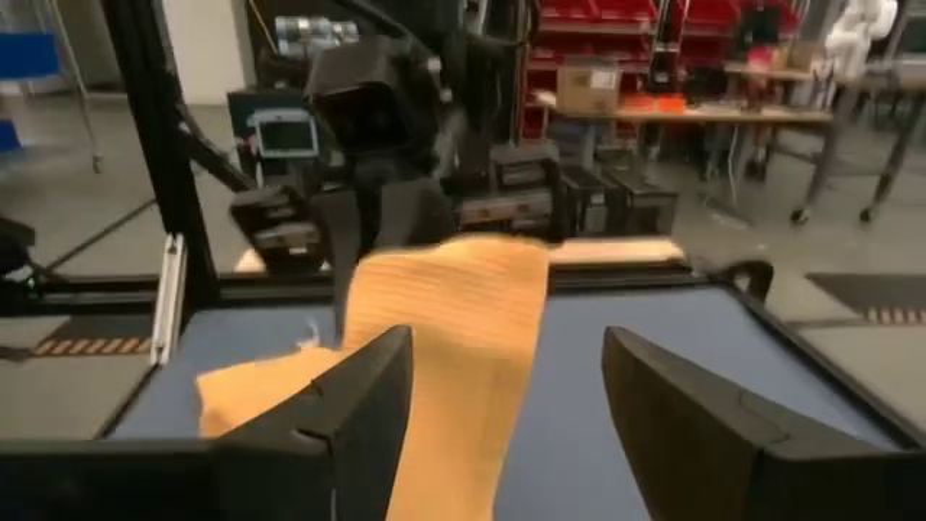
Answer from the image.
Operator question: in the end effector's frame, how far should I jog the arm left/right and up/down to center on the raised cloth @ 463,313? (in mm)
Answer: Left by 11 millimetres and down by 27 millimetres
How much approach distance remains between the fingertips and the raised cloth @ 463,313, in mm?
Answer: 68 millimetres
